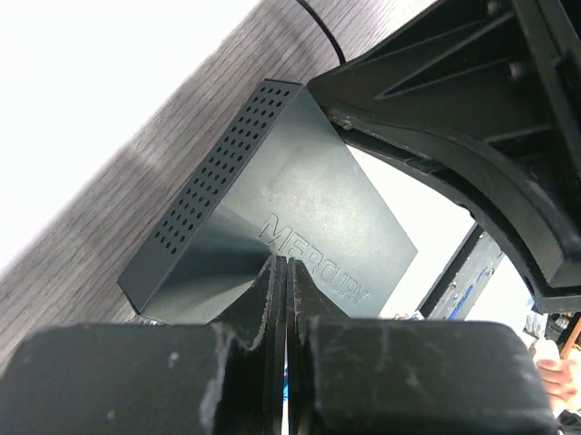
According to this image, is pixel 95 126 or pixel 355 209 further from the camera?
pixel 355 209

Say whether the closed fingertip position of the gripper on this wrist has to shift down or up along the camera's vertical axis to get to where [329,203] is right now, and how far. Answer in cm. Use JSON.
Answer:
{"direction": "up", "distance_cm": 2.5}

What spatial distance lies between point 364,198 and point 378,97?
5.8 cm

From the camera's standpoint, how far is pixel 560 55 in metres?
0.089

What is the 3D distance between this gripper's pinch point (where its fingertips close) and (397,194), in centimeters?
13.0

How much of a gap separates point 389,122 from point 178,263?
85mm

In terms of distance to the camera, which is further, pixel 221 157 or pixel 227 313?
pixel 221 157

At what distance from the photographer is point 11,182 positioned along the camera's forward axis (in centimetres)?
10.3

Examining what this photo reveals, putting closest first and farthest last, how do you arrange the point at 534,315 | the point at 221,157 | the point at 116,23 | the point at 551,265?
1. the point at 551,265
2. the point at 116,23
3. the point at 221,157
4. the point at 534,315

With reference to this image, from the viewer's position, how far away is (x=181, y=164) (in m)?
0.135

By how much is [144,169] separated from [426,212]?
228mm

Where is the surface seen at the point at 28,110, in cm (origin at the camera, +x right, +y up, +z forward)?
(-7.4, 3.1, 9.9)

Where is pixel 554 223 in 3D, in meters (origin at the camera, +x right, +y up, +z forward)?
(0.058, -0.001, 0.077)

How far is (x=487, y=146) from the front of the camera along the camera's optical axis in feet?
0.297

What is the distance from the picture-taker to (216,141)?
5.57 inches

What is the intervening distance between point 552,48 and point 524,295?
72.7 centimetres

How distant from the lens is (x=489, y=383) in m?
0.031

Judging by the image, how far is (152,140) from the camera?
125 millimetres

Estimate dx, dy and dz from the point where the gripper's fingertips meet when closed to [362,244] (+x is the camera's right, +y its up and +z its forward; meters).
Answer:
(0.041, 0.005, 0.040)

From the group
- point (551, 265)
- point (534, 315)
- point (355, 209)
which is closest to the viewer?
point (551, 265)

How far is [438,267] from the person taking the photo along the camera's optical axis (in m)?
0.347

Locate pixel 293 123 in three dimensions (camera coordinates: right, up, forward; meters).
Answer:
(0.001, 0.035, 0.130)

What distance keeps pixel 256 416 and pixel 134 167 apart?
95mm

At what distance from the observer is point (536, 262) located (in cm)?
10.1

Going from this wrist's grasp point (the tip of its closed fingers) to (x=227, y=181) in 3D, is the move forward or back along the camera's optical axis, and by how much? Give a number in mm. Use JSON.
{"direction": "back", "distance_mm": 27}

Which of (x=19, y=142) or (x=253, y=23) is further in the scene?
(x=253, y=23)

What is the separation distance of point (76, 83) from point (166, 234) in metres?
0.054
